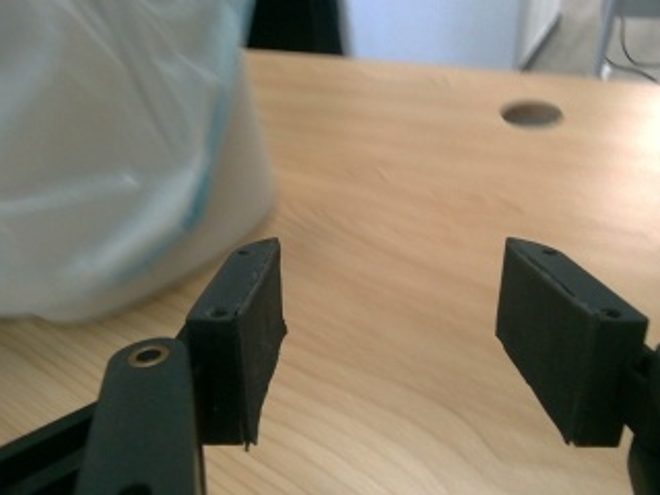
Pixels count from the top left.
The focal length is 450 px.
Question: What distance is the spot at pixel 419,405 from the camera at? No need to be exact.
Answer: 20 centimetres

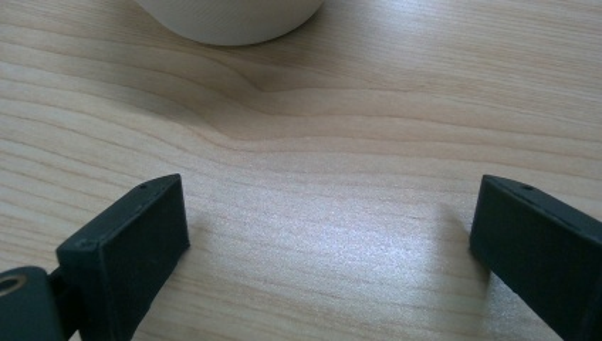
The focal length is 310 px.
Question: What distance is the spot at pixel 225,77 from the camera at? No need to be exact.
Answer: 13 centimetres

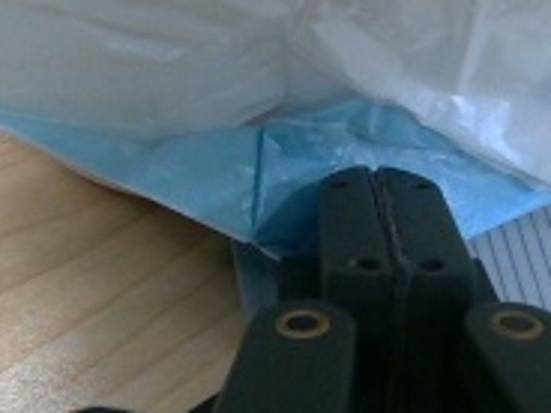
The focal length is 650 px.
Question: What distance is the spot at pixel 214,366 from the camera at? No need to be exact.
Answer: 12 centimetres

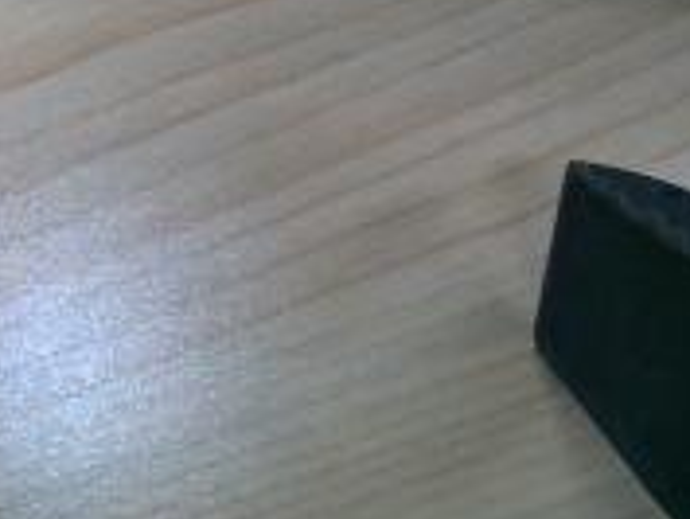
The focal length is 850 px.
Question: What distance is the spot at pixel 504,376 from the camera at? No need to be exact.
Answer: 11 centimetres

